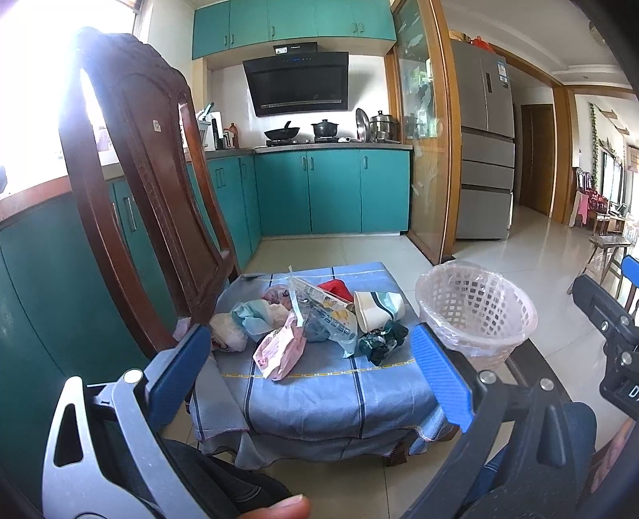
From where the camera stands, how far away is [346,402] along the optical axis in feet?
0.965

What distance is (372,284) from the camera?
569 mm

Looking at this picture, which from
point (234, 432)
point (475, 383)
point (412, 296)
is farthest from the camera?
point (412, 296)

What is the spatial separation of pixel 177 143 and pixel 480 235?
226.6cm

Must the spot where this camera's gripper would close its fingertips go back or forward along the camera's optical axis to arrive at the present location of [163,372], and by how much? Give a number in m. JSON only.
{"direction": "back", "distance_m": 0.059}

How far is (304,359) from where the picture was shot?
380mm

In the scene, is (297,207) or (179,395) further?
(297,207)

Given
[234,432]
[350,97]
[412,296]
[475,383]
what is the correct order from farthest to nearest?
[350,97] → [412,296] → [234,432] → [475,383]

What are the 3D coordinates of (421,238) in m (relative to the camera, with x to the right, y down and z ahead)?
(0.854, -0.142, 1.738)

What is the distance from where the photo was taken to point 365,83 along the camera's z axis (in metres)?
1.936

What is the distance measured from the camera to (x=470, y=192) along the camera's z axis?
64.96 inches

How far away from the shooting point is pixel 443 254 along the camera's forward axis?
144.2 cm

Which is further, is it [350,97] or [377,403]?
[350,97]

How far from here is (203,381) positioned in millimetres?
302

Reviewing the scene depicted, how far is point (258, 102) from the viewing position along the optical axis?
1.942 m

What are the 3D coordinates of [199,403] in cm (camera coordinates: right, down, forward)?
(-15.6, 20.6, 27.5)

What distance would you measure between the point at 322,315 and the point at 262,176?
1.677m

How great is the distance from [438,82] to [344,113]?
1.091 meters

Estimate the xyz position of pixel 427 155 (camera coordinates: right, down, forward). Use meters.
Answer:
(0.832, -0.721, 1.485)

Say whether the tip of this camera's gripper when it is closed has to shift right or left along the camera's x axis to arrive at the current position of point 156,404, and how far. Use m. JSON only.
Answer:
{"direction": "left", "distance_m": 0.052}

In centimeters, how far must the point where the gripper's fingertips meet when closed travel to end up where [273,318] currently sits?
30.6

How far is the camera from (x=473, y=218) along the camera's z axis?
5.711 ft

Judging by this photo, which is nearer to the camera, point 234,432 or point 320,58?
point 234,432

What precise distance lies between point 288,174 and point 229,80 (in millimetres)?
1339

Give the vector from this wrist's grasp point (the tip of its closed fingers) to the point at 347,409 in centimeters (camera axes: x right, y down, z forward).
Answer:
(5.2, 17.3, 15.5)

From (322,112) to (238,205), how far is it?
132.2 cm

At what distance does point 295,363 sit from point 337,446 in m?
0.161
